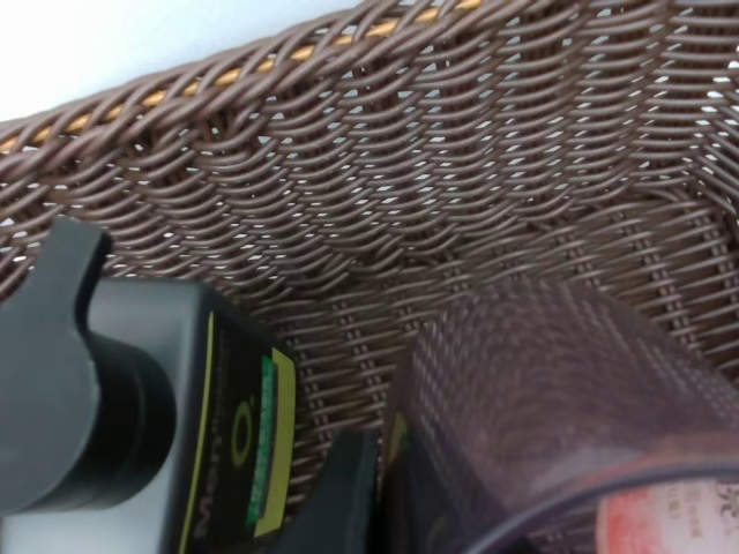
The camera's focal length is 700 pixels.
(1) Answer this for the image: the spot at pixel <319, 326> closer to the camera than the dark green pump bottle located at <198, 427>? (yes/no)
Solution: No.
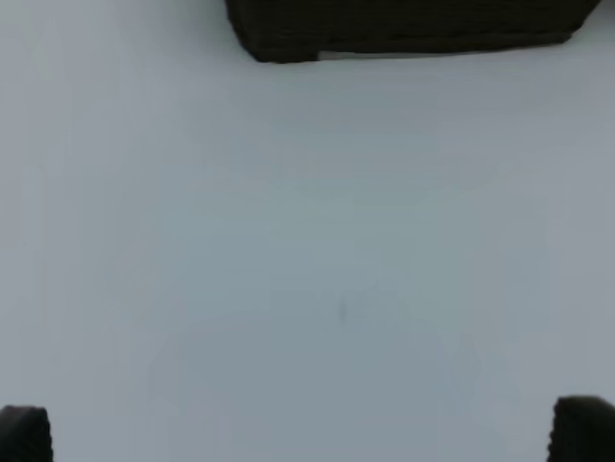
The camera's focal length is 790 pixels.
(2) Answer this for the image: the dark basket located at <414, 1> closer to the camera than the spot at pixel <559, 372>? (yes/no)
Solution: No.
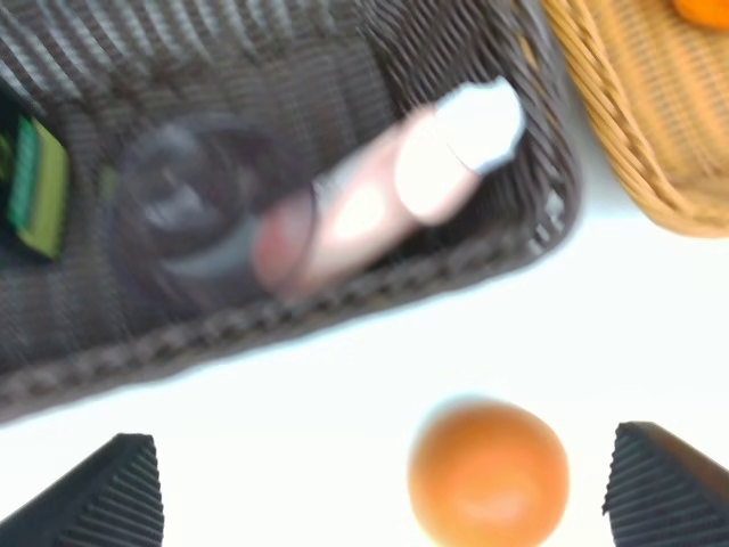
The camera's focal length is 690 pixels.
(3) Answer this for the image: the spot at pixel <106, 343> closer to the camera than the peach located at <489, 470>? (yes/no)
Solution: No.
